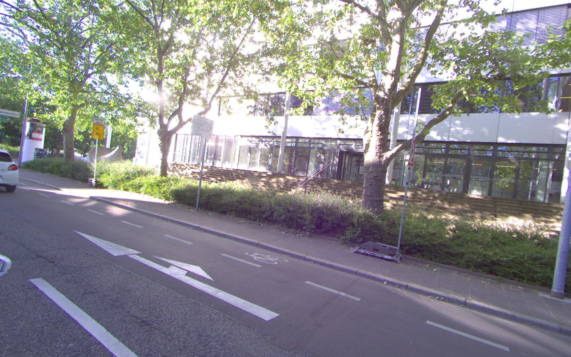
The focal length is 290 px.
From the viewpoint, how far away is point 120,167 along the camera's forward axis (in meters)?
15.2

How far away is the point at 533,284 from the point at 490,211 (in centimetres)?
756

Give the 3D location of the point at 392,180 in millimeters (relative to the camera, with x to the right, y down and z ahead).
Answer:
(5947, -311, 16587)

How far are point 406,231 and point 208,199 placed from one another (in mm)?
7346

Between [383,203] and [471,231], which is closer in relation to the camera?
[471,231]

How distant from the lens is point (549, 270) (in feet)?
20.7

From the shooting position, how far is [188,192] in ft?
40.6

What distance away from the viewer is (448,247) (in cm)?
743

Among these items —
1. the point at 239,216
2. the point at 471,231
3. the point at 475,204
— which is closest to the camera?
the point at 471,231

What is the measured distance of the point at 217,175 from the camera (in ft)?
70.6

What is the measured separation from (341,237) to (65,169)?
58.3 ft

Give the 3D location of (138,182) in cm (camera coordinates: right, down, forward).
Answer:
(-701, -18, 1390)

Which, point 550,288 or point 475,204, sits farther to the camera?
point 475,204

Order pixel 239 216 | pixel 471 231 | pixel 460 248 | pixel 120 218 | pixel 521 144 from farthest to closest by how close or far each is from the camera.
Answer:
1. pixel 521 144
2. pixel 239 216
3. pixel 120 218
4. pixel 471 231
5. pixel 460 248

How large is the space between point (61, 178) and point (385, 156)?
19326 millimetres

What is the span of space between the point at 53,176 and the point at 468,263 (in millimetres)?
22490

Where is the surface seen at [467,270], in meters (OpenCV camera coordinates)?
(4.21, 1.88, 6.84)

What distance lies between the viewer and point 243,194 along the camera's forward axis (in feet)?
37.5

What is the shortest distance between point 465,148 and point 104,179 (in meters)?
24.1

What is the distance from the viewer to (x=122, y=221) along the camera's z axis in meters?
8.22

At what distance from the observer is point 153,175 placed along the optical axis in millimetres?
15734

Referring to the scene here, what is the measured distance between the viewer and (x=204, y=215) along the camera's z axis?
10.7 meters

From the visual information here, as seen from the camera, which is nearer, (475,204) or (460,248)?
(460,248)
